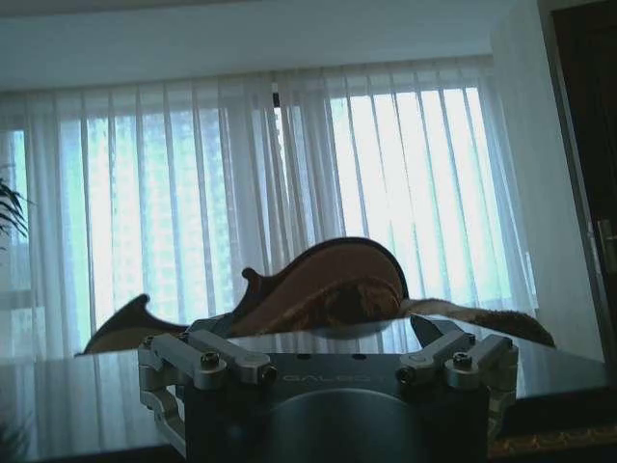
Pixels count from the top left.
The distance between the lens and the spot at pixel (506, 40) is 2.09 metres.
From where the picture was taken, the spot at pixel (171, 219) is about 2.50 metres away.
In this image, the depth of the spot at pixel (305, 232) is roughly 2.56 metres.
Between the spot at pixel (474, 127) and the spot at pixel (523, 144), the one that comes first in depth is the spot at pixel (523, 144).
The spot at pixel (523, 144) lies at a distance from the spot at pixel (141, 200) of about 2.35 metres.
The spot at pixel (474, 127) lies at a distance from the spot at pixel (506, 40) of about 0.69 metres.
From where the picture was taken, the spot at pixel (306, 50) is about 2.30 metres away.
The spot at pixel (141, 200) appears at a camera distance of 2.50 metres.
